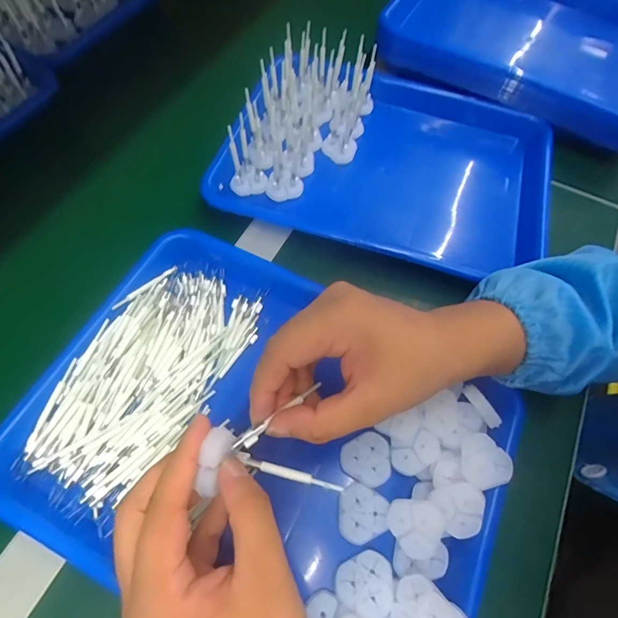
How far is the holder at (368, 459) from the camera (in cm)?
30.6
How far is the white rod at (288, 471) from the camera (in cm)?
23.5
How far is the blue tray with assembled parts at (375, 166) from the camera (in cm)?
43.3
